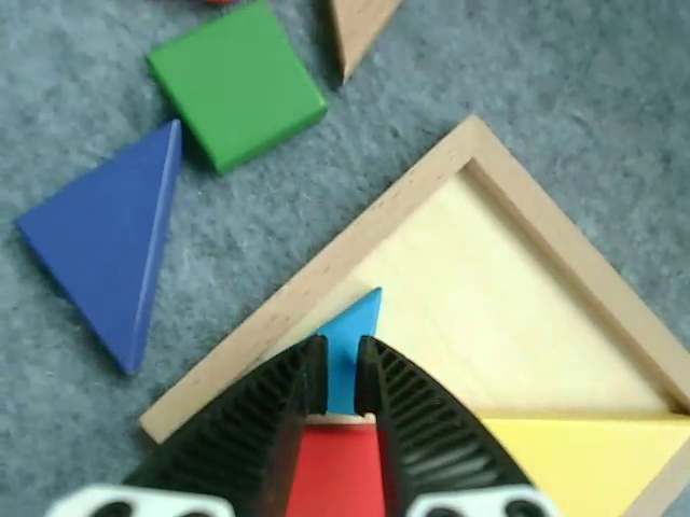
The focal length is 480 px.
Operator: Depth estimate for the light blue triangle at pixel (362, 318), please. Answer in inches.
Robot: 5.1 inches
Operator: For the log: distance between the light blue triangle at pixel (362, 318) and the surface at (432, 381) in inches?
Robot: 1.2 inches
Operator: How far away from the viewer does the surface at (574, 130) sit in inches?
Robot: 6.0 inches
